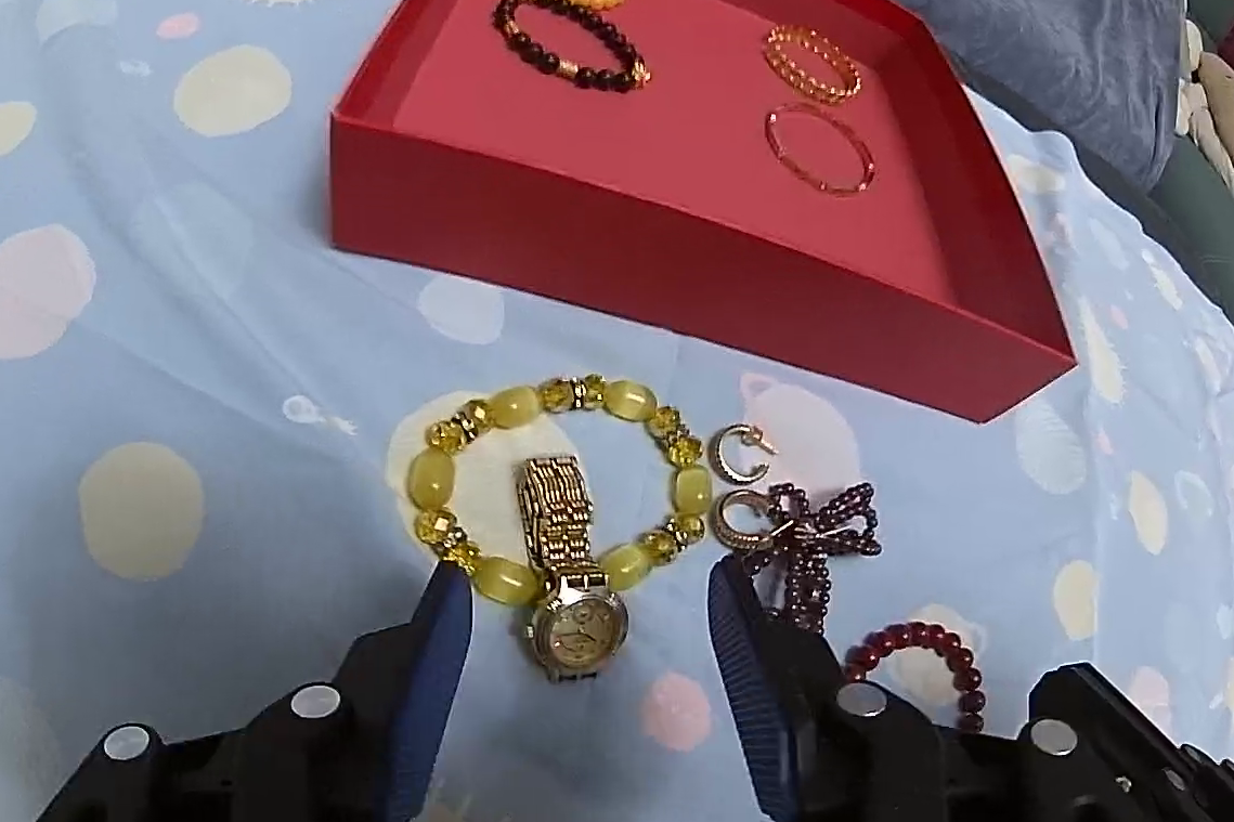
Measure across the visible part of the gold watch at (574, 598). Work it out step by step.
True size ≈ 5.4 cm
Opposite edges: (566, 456), (579, 679)
Size in the image = sqrt((579 - 566)^2 + (679 - 456)^2) = 223 px
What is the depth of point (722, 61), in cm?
28.1
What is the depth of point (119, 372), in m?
0.140
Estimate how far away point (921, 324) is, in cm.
17.7
